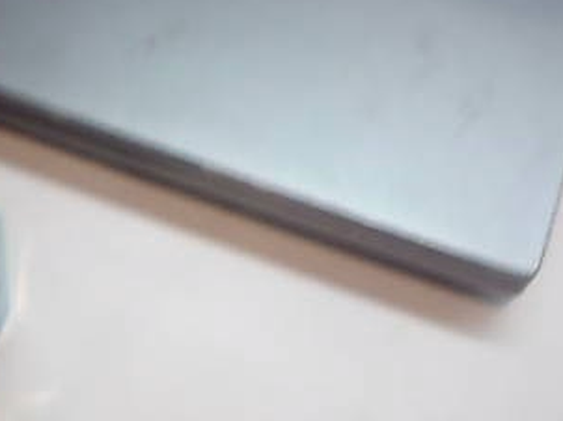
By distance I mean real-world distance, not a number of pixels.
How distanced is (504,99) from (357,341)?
83mm

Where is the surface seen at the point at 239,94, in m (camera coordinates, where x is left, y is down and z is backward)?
(0.012, -0.033, -0.244)

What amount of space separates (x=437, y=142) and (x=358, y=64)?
3.4cm

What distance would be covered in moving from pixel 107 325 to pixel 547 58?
0.150 meters

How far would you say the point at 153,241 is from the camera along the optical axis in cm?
23.7

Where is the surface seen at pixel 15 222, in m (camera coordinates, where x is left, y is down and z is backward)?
(0.075, 0.003, -0.235)

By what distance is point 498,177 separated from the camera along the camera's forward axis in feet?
0.781

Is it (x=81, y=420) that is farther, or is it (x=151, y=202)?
(x=151, y=202)

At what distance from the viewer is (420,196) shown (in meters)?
0.232

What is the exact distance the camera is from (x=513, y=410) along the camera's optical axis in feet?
0.727

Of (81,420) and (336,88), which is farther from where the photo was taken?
(336,88)

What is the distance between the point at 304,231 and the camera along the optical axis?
245 mm

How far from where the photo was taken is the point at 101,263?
0.231 metres

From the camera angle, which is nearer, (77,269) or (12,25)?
(77,269)

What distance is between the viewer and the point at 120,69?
9.63 inches

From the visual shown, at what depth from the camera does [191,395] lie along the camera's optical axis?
21.3cm

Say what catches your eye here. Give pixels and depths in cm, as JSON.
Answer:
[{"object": "laptop", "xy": [334, 62], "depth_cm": 25.4}]

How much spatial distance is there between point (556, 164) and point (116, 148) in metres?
0.120
